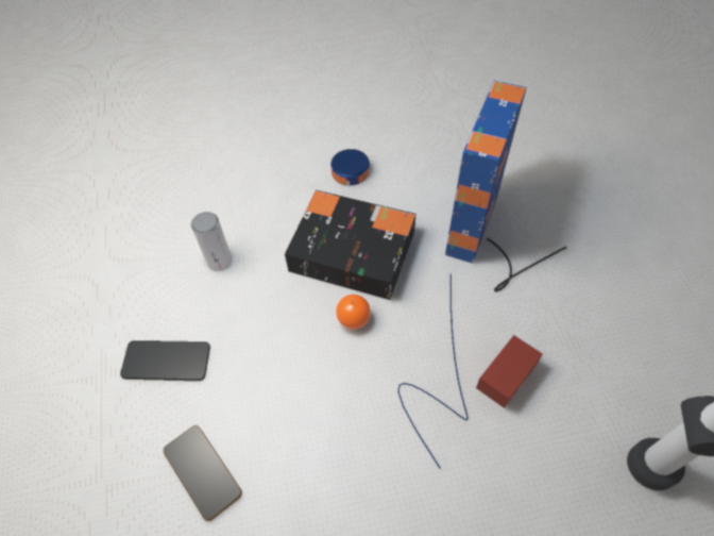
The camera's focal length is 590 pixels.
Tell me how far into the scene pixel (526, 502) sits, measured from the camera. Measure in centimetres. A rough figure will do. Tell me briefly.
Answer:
Somewhere near 93 centimetres.
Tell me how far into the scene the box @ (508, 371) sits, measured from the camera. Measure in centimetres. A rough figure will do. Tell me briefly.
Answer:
Somewhere near 100 centimetres.
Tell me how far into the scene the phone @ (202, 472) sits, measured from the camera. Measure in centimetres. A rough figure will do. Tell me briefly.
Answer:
Somewhere near 95 centimetres.
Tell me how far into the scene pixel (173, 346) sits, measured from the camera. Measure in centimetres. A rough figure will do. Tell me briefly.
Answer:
Somewhere near 108 centimetres.
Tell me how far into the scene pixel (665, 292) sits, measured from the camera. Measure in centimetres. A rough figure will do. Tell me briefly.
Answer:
Somewhere near 113 centimetres.
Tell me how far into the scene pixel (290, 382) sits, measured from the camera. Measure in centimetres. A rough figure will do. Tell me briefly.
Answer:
Somewhere near 104 centimetres.
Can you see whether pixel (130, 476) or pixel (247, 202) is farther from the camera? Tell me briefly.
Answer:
Pixel (247, 202) is the more distant one.
